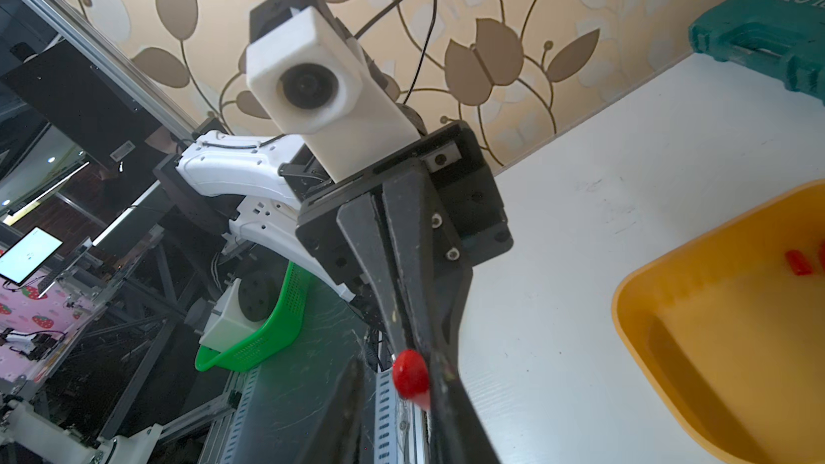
Q1. If I'm looking through this camera, how far away is the yellow tray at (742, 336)?
A1. 30.7 centimetres

Q2. Where does the yellow tray sit laterally compared with the fingertips?
A2. 32.3 centimetres to the right

